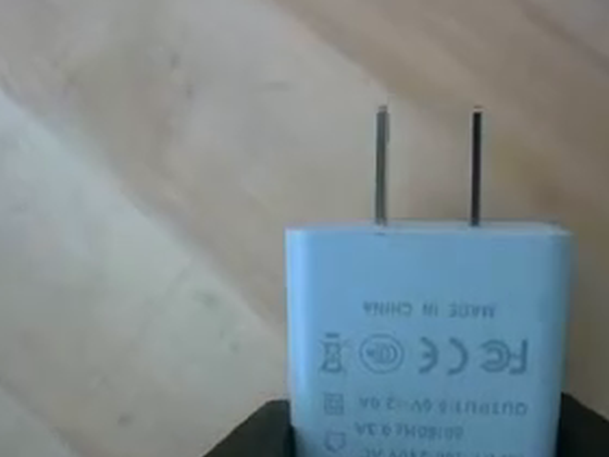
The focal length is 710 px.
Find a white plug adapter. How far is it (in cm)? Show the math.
Location: (427, 299)
Endpoints: (291, 334), (562, 349)
Size in pixels = √((562 − 291)² + (349 − 334)²) = 271 px
True size ≈ 3.5 cm
Depth = focal length × true size ÷ size in pixels = 710 × 3.5 ÷ 271 = 9.2 cm
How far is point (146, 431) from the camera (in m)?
0.132
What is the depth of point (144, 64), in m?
0.126
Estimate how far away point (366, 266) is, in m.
0.090
